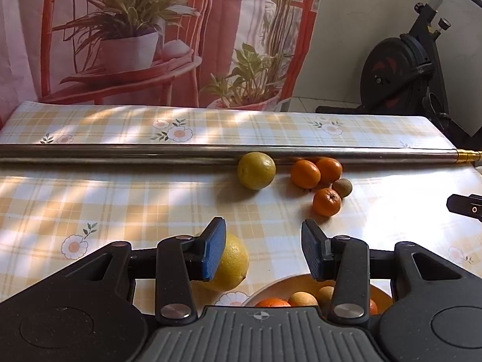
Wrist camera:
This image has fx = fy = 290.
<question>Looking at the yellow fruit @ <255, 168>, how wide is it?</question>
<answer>Something like 4.7 centimeters.</answer>
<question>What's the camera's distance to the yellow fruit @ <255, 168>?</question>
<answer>35.3 centimeters or so.</answer>
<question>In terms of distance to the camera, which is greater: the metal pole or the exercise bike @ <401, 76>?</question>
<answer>The exercise bike, by depth.</answer>
